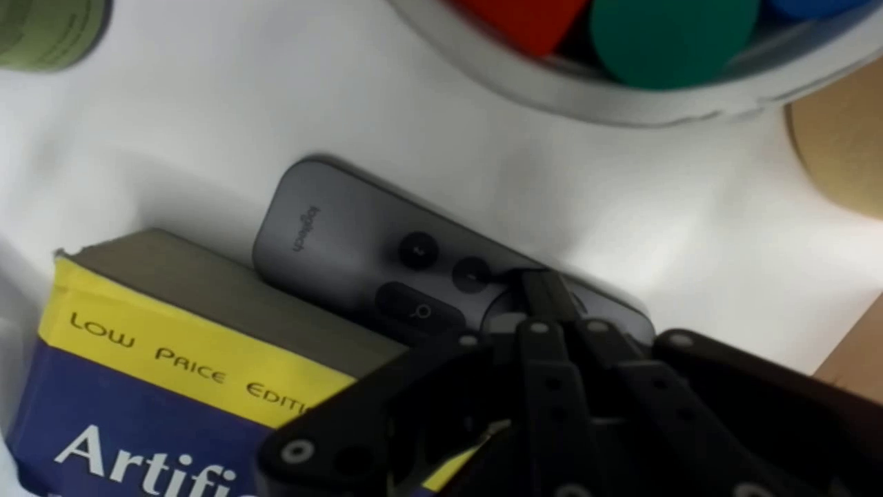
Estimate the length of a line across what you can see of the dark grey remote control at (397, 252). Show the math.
Physical span ≈ 4.5 cm
Opposite edges: (363, 323), (420, 207)
Span in the image = sqrt((420 - 363)^2 + (323 - 207)^2) = 129 px
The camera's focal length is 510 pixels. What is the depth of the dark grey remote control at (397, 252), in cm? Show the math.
Distance = focal length * physical span / span in the image = 510 * 4.5 / 129 = 17.8 cm
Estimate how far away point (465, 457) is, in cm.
12.1
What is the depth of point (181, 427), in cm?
14.1
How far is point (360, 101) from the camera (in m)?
0.162
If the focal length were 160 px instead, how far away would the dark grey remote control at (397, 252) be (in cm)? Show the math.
Distance = focal length * physical span / span in the image = 160 * 4.5 / 129 = 5.6 cm
